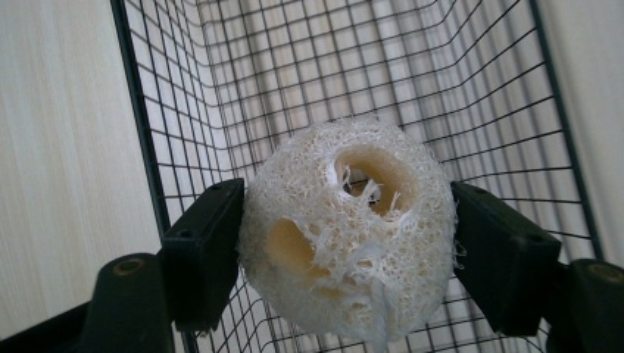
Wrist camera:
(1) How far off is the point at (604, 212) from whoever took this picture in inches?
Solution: 6.9
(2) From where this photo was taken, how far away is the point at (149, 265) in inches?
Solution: 2.5
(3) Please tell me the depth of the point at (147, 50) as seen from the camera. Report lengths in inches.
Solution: 7.4
